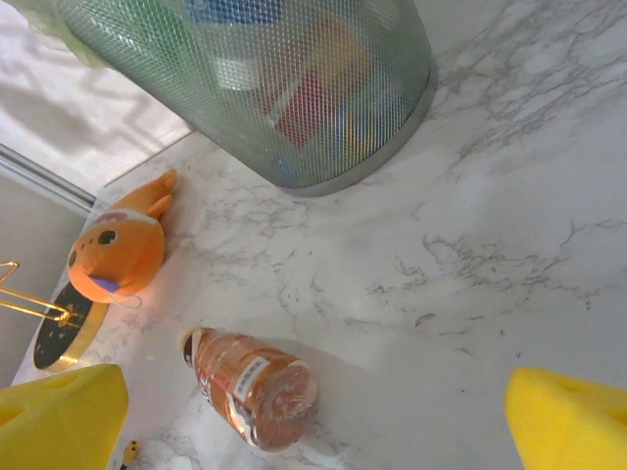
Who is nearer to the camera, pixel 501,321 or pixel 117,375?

pixel 117,375

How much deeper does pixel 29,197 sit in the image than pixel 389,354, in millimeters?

520

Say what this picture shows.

A view between two yellow gripper fingers shows a bottle lying on its side, an orange plush toy and a mesh bin on a marble-patterned surface.

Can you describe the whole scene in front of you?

A mesh bin holding colourful packaging stands at the top of a pale, marble-patterned surface, with an orange plush toy to the left. Below them a labelled bottle lies on its side, and a gold-coloured wire item with a dark base is at the left edge. Two yellow gripper fingers show in the lower corners.

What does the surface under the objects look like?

It is a white surface with grey, marble-like veins.

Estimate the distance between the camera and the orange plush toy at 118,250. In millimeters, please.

432

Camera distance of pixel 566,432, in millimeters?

72

